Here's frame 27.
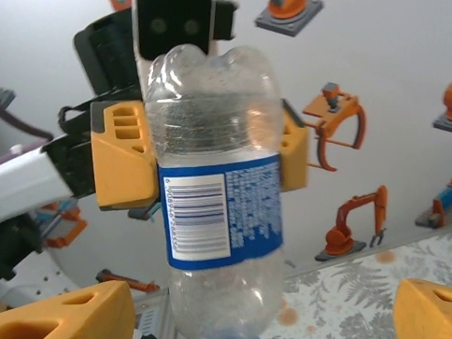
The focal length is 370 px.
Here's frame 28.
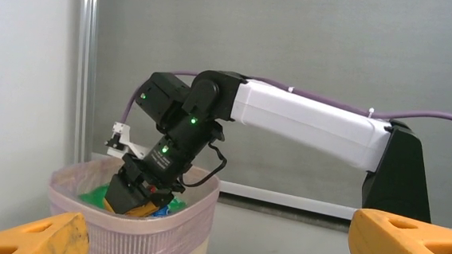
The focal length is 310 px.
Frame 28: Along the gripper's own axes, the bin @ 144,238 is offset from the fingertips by 9 centimeters left, 26 centimeters down and 23 centimeters forward.
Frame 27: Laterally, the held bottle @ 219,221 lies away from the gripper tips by 2 centimeters left.
